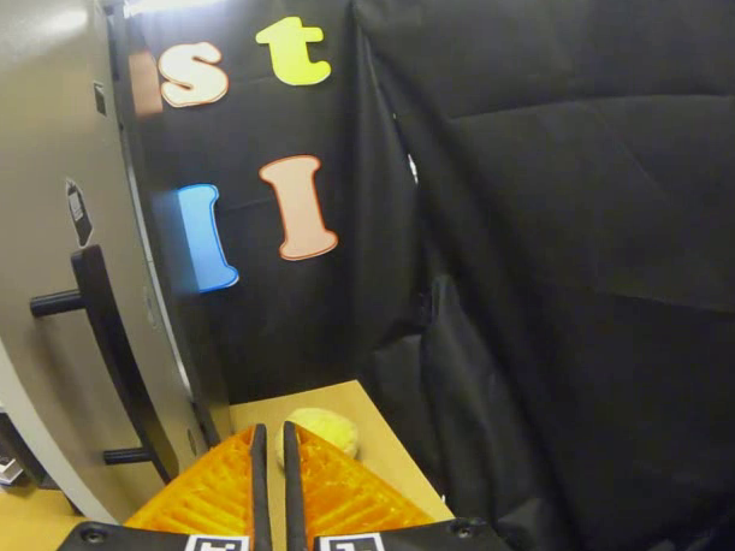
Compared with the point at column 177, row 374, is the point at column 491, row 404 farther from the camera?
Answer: Yes.
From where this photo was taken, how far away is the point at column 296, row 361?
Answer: 100.5 cm.
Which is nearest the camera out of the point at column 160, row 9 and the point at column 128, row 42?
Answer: The point at column 128, row 42.
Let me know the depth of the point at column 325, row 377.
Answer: 105.1 cm.
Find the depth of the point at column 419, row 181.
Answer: 90.2 cm.
